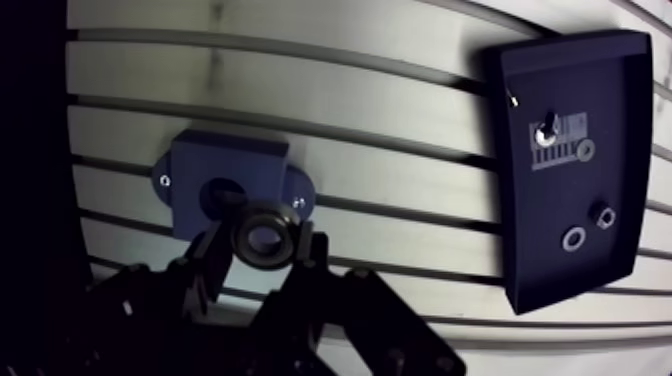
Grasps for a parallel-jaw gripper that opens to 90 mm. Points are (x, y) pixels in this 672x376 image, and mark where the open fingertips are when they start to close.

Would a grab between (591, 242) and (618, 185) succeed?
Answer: Yes

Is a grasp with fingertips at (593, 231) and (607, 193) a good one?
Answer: Yes

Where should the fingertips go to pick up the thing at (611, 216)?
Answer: [[585, 232], [615, 195]]

